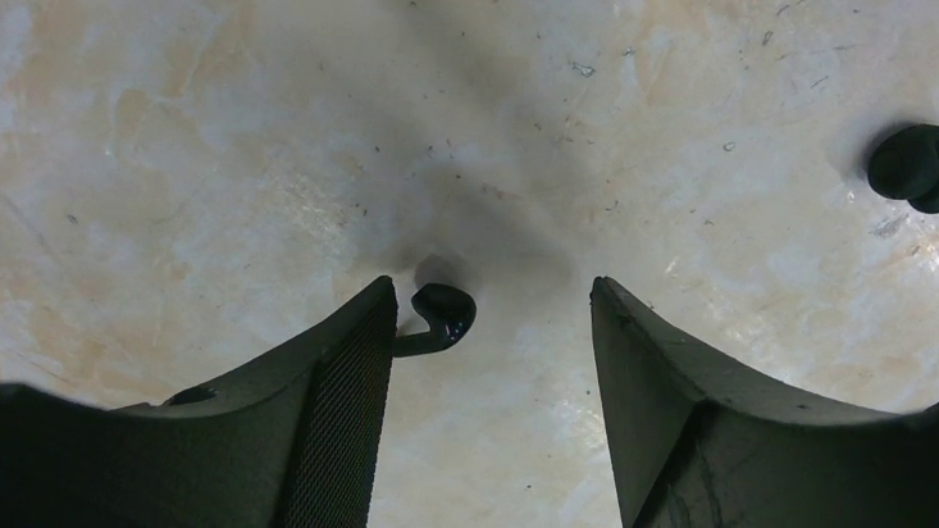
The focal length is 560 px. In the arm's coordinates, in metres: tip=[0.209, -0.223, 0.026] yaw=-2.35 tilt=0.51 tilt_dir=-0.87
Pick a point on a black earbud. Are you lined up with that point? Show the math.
Black earbud: pixel (914, 168)
Where the gripper would land: (492, 271)
Gap right in the picture ≈ 0.110 m
Gap up in the picture ≈ 0.033 m
Picture right, in the arm's axes = (cos(yaw), sin(yaw)) = (cos(-2.35), sin(-2.35)) = (-0.703, -0.711)
Picture up, in the arm's axes = (-sin(yaw), cos(yaw)) = (0.711, -0.703)
Move = gap right * picture right + gap up * picture up = 0.110 * (-0.703, -0.711) + 0.033 * (0.711, -0.703) = (-0.054, -0.101) m
Target = tip + move = (0.209, -0.223) + (-0.054, -0.101) = (0.155, -0.324) m
Distance to move = sqrt((-0.054)^2 + (-0.101)^2) = 0.115 m
Lined up (within 0.02 m)? 0.115 >= 0.02, so no
